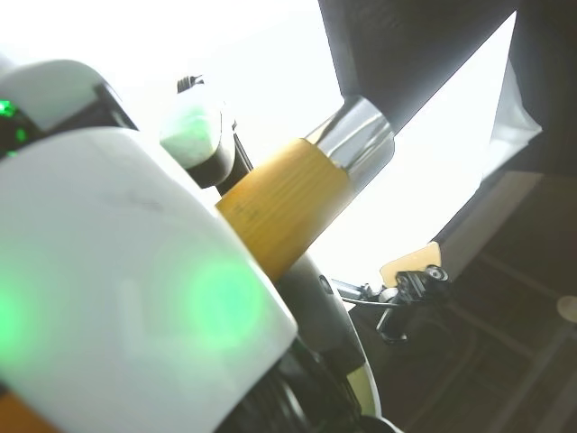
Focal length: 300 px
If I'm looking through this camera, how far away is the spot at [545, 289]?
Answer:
1942 mm.
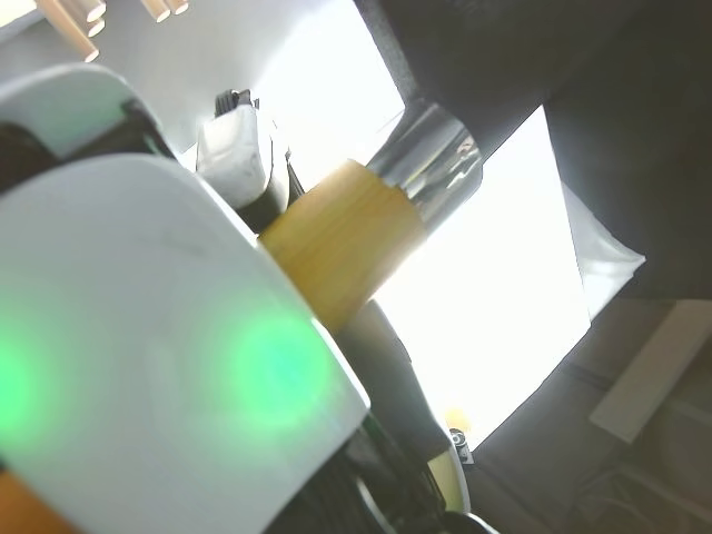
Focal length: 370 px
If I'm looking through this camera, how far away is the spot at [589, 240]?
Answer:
611 mm.
